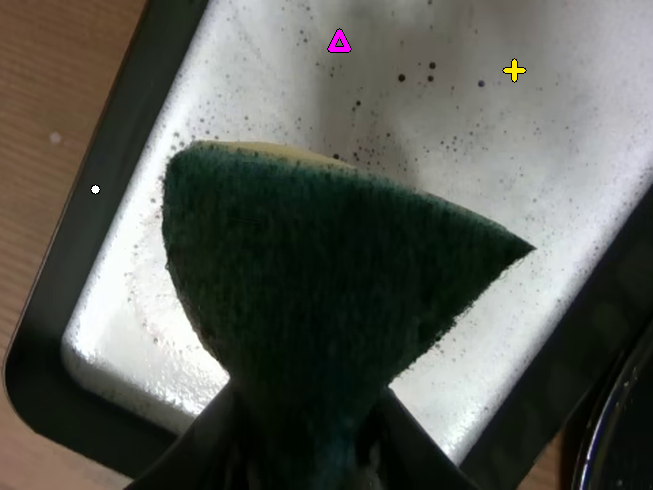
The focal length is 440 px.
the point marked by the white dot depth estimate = 15.7 centimeters
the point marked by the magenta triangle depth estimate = 16.5 centimeters
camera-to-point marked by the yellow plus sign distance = 16.5 centimeters
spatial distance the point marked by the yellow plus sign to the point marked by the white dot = 16.0 centimeters
